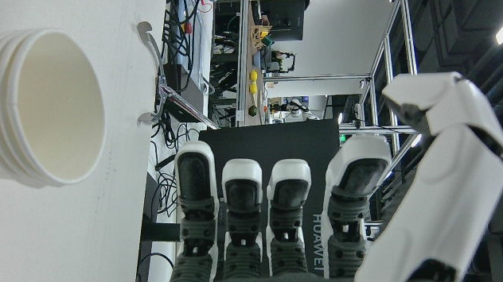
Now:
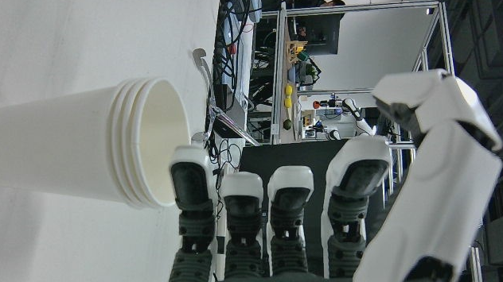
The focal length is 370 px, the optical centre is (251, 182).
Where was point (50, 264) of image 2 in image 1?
out of view
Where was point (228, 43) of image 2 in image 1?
[181, 20]
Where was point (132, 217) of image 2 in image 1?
[63, 203]
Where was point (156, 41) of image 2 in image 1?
[89, 9]
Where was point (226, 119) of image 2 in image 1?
[182, 102]
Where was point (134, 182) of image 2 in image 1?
[17, 152]
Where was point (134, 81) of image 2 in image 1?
[18, 32]
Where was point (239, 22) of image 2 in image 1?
[196, 0]
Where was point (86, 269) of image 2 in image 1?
[2, 261]
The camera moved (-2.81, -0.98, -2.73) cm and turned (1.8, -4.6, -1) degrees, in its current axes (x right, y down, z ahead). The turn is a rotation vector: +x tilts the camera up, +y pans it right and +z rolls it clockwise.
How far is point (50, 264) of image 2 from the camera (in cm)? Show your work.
Same point in image 1: out of view, so can't triangulate
Estimated depth ≈ 30.4 cm
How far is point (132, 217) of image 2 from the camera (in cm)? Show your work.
Same point in image 1: (63, 203)
Lens distortion: small
Without the rotation = (63, 203) rotated by (-1.8, 4.6, 1) degrees = (98, 211)
Disparity in x = 98 − 132 = -34 px
Pixels from centre = 98 − 251 = -153 px
Depth = (focal length × move right − pixels from centre × move ahead) ÷ disparity = (370 × (-2.81) − (-153) × (-2.73)) ÷ (-34) = (-1039.7 − 417.69) ÷ (-34) = -1457.39 ÷ (-34) = 42.9 cm
